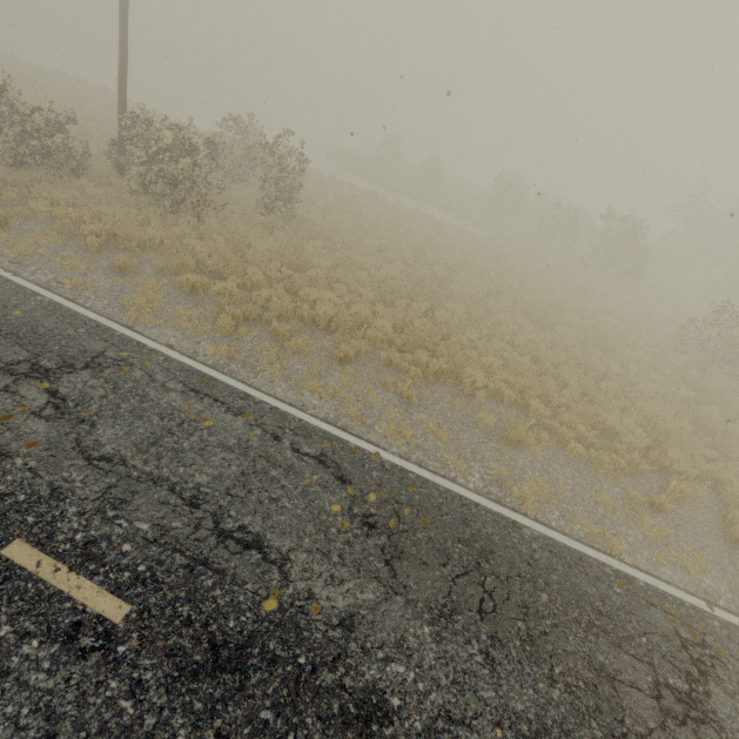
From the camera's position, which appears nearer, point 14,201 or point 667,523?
point 667,523

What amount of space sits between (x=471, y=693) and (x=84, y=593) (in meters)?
4.16

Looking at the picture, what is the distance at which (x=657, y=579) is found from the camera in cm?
600

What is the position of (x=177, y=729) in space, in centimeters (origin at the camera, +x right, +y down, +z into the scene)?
(-166, 310, 325)

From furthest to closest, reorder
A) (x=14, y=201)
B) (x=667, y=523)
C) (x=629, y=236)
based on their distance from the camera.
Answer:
(x=629, y=236) > (x=14, y=201) > (x=667, y=523)

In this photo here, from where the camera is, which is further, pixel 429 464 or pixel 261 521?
pixel 429 464

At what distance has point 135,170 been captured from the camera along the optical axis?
12.4m

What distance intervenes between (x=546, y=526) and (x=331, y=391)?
4.55 m

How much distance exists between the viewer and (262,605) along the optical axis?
414cm

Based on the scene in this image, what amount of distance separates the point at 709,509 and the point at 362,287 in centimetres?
1031

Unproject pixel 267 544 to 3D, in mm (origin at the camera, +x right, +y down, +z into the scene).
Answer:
(-1276, 2179, 4686)

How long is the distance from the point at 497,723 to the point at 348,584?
2.00 meters

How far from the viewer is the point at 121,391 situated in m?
6.00

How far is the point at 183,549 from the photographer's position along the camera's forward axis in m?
4.38

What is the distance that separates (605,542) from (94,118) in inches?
1114

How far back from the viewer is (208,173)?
12591mm

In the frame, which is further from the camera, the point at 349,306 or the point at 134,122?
the point at 134,122

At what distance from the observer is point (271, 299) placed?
9866mm

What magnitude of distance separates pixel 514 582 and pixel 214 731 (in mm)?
3884

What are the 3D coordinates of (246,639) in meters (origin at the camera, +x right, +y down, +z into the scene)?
(-1.27, 2.77, 3.86)

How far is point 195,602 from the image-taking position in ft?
13.1

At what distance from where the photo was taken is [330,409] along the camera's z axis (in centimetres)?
728

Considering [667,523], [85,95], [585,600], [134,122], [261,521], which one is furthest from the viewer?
[85,95]
